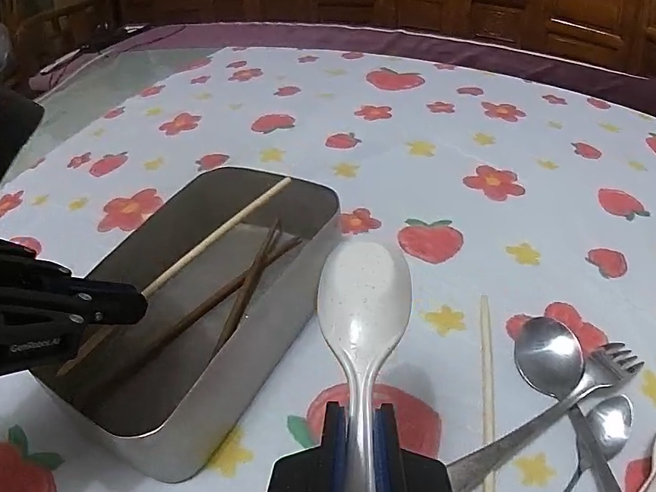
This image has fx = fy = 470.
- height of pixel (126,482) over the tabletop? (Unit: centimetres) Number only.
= 0.0
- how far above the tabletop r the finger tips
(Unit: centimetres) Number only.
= 10.8
